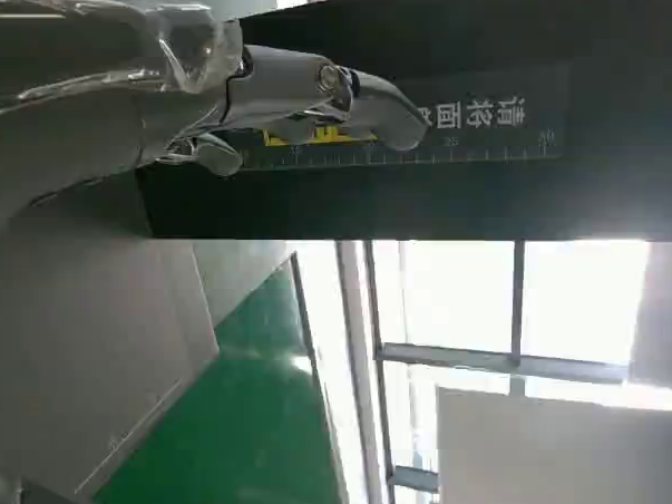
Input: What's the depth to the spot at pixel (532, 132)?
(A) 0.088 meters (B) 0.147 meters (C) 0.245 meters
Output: (C) 0.245 meters
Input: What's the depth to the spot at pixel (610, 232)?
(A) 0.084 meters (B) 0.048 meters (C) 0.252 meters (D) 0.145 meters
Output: (C) 0.252 meters
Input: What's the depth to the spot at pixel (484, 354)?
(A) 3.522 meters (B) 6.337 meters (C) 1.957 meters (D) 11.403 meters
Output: (C) 1.957 meters
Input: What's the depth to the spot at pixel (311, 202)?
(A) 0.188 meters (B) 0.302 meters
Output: (B) 0.302 meters
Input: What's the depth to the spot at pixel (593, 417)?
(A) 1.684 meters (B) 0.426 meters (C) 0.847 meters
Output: (A) 1.684 meters
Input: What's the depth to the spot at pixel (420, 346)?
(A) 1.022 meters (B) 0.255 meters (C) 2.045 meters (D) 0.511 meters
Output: (C) 2.045 meters
